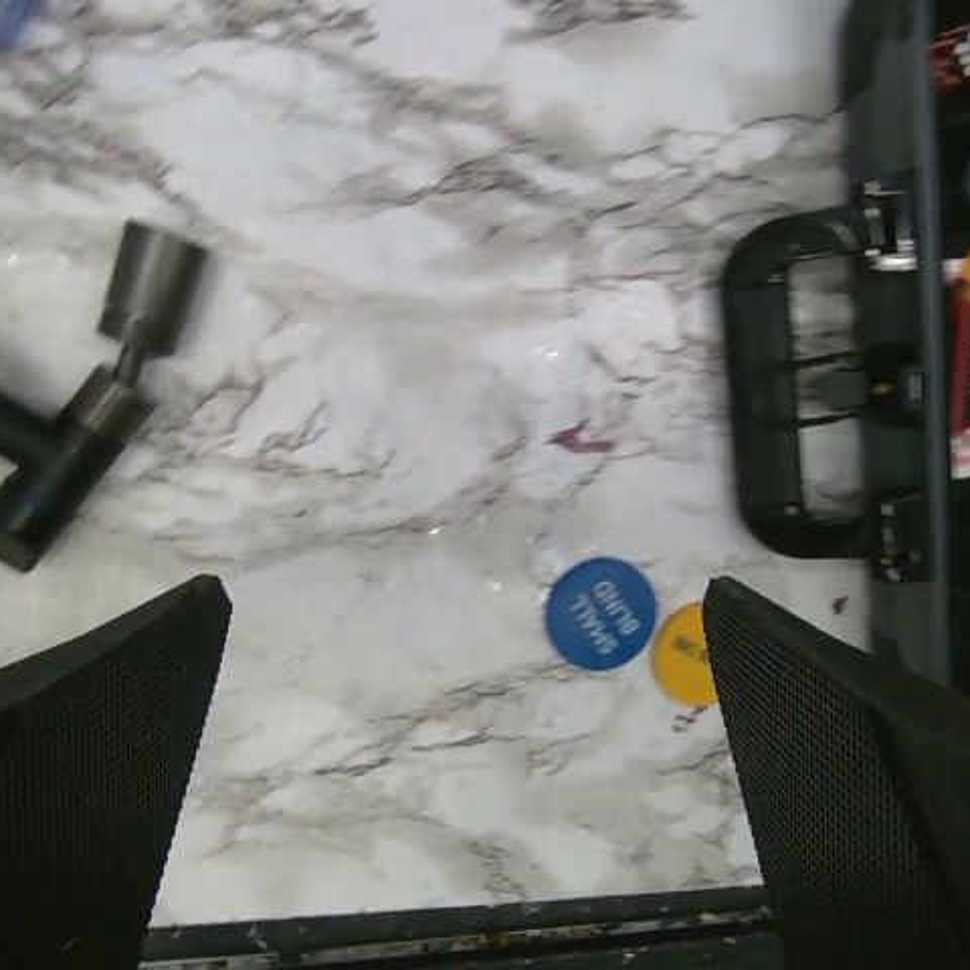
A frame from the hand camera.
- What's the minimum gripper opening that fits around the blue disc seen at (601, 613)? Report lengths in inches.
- 1.9 in
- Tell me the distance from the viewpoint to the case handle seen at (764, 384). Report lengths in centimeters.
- 31.4 cm
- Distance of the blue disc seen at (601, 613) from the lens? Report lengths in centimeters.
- 33.4 cm
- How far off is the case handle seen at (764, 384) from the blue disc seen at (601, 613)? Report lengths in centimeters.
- 11.4 cm
